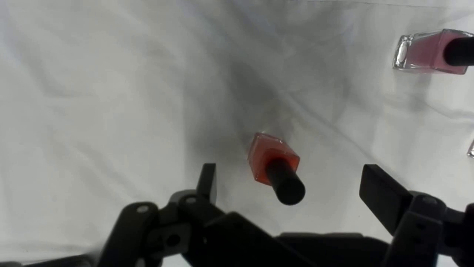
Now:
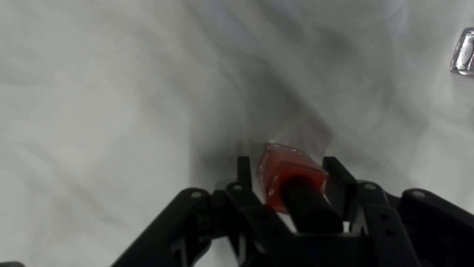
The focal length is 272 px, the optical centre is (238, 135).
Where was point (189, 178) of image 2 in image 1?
[198, 161]
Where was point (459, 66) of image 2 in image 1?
[398, 64]
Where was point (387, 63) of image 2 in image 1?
[344, 65]
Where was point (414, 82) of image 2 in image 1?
[366, 78]
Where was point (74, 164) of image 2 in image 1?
[108, 155]
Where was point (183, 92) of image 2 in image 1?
[190, 95]
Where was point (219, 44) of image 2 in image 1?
[216, 57]
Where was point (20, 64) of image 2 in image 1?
[63, 80]
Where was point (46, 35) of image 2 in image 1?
[82, 57]
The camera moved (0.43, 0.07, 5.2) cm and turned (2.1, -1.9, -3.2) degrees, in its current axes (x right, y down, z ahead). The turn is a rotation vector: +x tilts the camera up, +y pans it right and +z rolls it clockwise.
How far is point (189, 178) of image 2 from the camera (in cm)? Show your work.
Same point in image 1: (198, 161)
Lens distortion: small
Without the rotation = (198, 161) rotated by (-2.1, 1.9, 3.2) degrees = (205, 169)
Disparity in x = 205 - 189 = 16 px
Pixels from centre = 205 - 238 = -33 px
Depth = (focal length * move right - pixels from centre * move ahead) / disparity = (272 * 0.43 - (-33) * 5.2) / 16 = (116.96 - (-171.6)) / 16 = 288.56 / 16 = 18.0 cm
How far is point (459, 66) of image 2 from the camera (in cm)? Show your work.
Same point in image 1: (398, 64)
Lens distortion: small
Without the rotation = (398, 64) rotated by (-2.1, 1.9, 3.2) degrees = (412, 83)
Disparity in x = 412 - 459 = -47 px
Pixels from centre = 412 - 238 = 174 px
Depth = (focal length * move right - pixels from centre * move ahead) / disparity = (272 * 0.43 - 174 * 5.2) / (-47) = (116.96 - 904.8) / (-47) = -787.84 / (-47) = 16.8 cm
